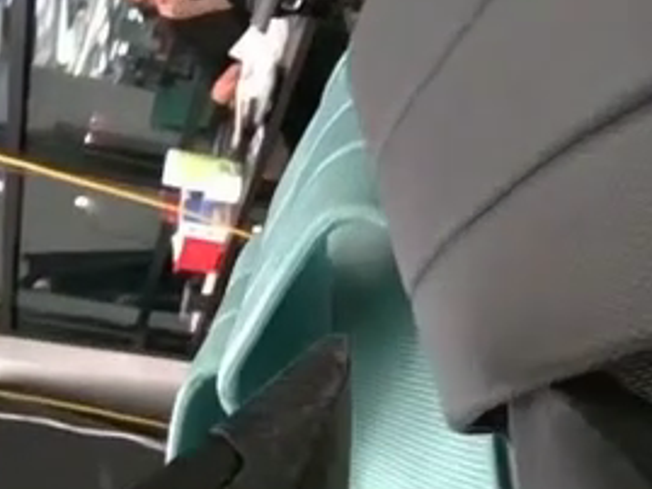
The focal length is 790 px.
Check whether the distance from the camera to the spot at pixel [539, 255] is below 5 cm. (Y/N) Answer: N
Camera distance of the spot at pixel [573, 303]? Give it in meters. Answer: 0.096 m
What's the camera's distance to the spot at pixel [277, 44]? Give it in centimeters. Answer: 188.7 cm
